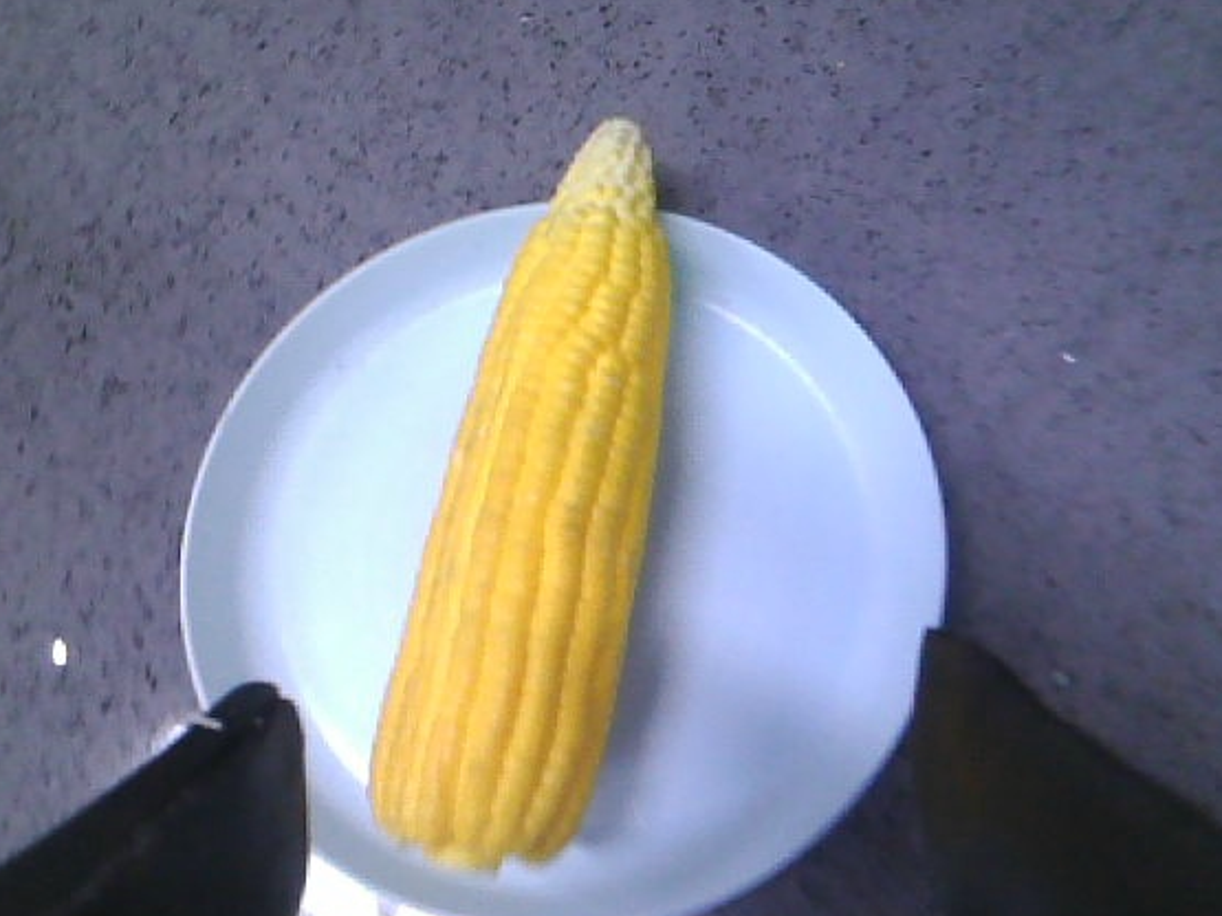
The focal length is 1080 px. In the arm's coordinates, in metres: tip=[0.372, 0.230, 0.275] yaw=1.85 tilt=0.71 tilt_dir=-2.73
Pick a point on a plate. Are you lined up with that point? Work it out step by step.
Plate: pixel (791, 591)
Spot straight below the gripper: (693, 804)
Offset right in the image ≈ 0.027 m
Offset up in the image ≈ 0.050 m
Image right, in the arm's axes = (cos(yaw), sin(yaw)) = (cos(1.85), sin(1.85)) = (-0.276, 0.961)
Image up, in the arm's axes = (-sin(yaw), cos(yaw)) = (-0.961, -0.276)
Move = offset right × image right + offset up × image up = 0.027 × (-0.276, 0.961) + 0.050 × (-0.961, -0.276) = (-0.056, 0.012) m
New position = tip + move = (0.372, 0.230) + (-0.056, 0.012) = (0.316, 0.242) m
Length of the move = √((-0.056)² + 0.012²) = 0.057 m
Lined up (within 0.02 m)? 0.057 ≥ 0.02, so no
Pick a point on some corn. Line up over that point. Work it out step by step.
Corn: pixel (503, 685)
Spot straight below the gripper: (693, 804)
Offset right in the image ≈ -0.035 m
Offset up in the image ≈ 0.023 m
Image right, in the arm's axes = (cos(yaw), sin(yaw)) = (cos(1.85), sin(1.85)) = (-0.276, 0.961)
Image up, in the arm's axes = (-sin(yaw), cos(yaw)) = (-0.961, -0.276)
Move = offset right × image right + offset up × image up = -0.035 × (-0.276, 0.961) + 0.023 × (-0.961, -0.276) = (-0.012, -0.040) m
New position = tip + move = (0.372, 0.230) + (-0.012, -0.040) = (0.360, 0.190) m
Length of the move = √((-0.012)² + (-0.040)²) = 0.042 m
Lined up already (within 0.02 m)? 0.042 ≥ 0.02, so no
